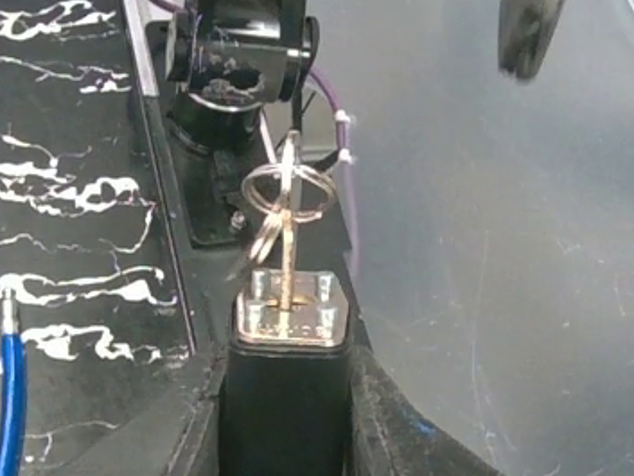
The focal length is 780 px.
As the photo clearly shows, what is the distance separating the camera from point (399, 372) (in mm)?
528

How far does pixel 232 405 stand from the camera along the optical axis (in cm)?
10.6

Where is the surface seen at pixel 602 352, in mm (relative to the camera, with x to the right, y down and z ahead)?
(213, 86, 581)

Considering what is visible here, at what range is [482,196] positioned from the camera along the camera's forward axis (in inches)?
24.52

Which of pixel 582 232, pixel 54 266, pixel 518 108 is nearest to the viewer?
pixel 54 266

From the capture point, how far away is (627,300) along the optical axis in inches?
24.10

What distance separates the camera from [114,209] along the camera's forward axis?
1.736ft

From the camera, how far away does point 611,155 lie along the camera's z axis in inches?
27.00

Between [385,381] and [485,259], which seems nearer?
[385,381]

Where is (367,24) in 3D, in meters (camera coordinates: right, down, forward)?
(0.043, -0.185, 0.682)

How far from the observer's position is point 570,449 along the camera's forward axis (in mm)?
535

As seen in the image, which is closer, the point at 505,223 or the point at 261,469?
the point at 261,469

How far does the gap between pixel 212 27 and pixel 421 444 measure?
0.391 metres

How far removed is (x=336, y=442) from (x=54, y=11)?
0.568 metres

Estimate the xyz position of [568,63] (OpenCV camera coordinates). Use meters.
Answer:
(0.232, -0.161, 0.729)

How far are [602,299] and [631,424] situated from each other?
0.327 ft

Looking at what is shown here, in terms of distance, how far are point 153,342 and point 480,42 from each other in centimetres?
41.1

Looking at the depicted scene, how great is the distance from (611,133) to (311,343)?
0.659 metres

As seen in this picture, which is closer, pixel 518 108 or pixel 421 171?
pixel 421 171

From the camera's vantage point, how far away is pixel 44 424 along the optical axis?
449 millimetres

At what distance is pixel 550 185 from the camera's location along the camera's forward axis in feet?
2.127

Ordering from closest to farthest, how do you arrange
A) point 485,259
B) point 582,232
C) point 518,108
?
point 485,259
point 582,232
point 518,108

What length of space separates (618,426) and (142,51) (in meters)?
0.449
